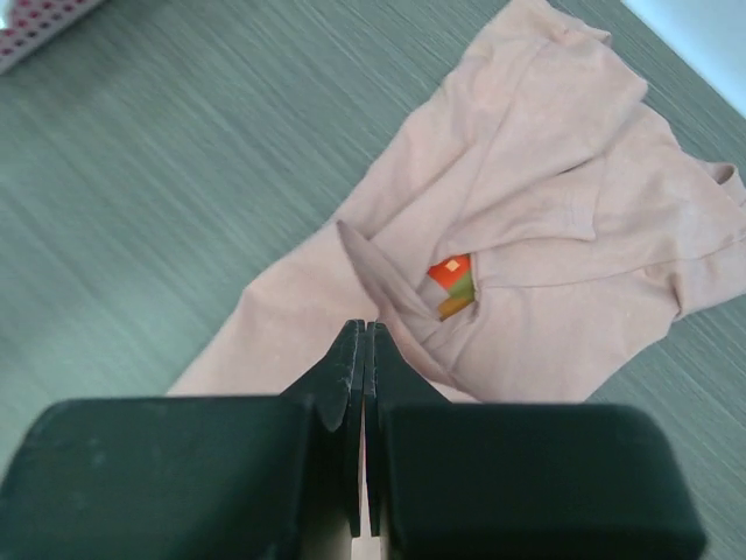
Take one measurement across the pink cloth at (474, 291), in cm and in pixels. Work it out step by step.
Physical size ≈ 22.4 cm
Edge pixels: (359, 185), (588, 395)
Size in the image = sqrt((588 - 359)^2 + (395 - 185)^2) = 311 px
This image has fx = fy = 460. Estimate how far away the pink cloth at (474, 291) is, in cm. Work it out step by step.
Depth = focal length * physical size / size in the image = 460 * 22.4 / 311 = 33.1 cm
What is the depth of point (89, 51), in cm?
34.4
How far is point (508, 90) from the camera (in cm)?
35.5
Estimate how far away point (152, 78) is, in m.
0.345
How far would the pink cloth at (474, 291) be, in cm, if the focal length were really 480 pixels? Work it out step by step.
Depth = focal length * physical size / size in the image = 480 * 22.4 / 311 = 34.6 cm
